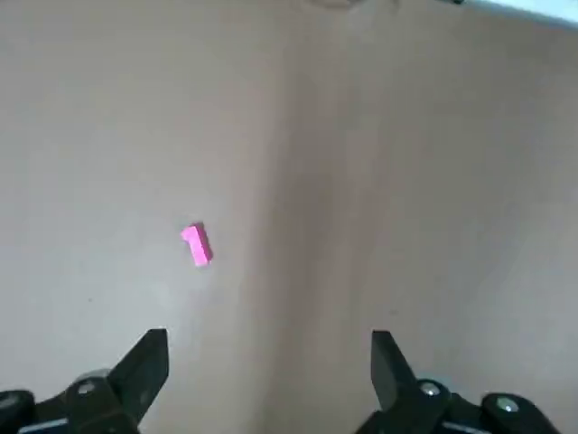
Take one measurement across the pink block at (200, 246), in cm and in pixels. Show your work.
Actual size ≈ 3.8 cm
Endpoints: (190, 226), (208, 262)
Size in the image = √((208 - 190)² + (262 - 226)²) = 40 px
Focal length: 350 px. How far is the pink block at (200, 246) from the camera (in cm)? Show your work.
Distance = focal length · actual size / size in the image = 350 · 3.8 / 40 = 33.2 cm
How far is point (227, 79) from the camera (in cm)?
32.5
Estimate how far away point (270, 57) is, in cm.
32.4
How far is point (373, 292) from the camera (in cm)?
35.0
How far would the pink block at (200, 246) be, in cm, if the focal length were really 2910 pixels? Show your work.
Distance = focal length · actual size / size in the image = 2910 · 3.8 / 40 = 276.4 cm
